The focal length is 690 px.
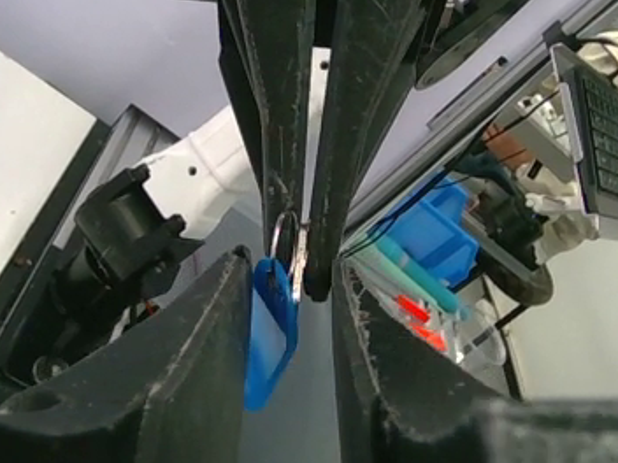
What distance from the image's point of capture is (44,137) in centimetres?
68.6

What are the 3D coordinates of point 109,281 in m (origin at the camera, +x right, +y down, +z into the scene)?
(-0.154, 0.038, 0.537)

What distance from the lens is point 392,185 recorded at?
814mm

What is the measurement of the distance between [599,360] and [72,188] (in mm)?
2340

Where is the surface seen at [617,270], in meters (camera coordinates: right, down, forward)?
(1.199, 0.152, 2.686)

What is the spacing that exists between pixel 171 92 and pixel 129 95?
0.166ft

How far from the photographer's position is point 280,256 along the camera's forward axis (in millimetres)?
149

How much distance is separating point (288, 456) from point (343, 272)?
1.873 ft

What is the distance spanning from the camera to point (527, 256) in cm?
151.7

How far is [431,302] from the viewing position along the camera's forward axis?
41.24 inches

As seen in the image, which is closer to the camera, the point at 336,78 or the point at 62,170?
the point at 336,78

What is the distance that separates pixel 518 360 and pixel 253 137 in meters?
2.862

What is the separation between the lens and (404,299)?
3.224 ft

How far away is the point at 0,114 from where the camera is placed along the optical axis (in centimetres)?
66.4

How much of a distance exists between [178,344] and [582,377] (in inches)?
107.55

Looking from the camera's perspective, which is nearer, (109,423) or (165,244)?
(109,423)

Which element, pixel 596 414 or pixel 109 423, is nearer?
pixel 596 414

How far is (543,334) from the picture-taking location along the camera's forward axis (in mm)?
2810

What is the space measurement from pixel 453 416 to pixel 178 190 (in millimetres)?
445

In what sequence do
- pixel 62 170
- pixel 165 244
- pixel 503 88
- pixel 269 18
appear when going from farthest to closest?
1. pixel 503 88
2. pixel 62 170
3. pixel 165 244
4. pixel 269 18

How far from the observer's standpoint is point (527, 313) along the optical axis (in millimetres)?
2926

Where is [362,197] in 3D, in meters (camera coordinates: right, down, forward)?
(0.065, -0.042, 0.838)

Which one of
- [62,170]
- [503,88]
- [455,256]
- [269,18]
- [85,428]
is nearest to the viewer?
[85,428]
